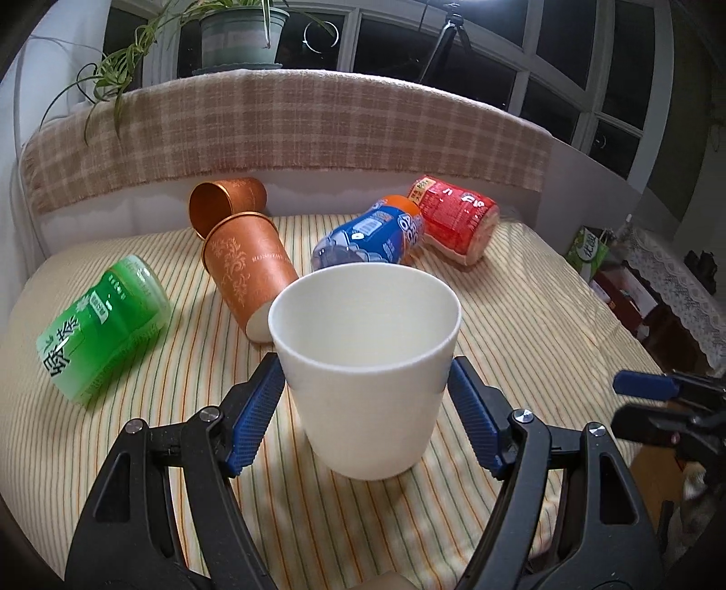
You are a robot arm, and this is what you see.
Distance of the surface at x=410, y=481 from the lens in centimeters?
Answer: 13.5
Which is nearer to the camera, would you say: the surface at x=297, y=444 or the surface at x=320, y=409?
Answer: surface at x=320, y=409
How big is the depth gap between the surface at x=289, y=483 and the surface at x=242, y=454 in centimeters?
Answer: 6.0
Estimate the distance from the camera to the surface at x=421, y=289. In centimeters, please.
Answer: 12.9
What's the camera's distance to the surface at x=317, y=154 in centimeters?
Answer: 32.8
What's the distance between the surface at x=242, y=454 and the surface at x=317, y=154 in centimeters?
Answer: 34.3
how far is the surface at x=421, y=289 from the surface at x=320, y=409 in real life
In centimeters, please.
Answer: 7.0
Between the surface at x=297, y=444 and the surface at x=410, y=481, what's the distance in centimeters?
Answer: 7.2
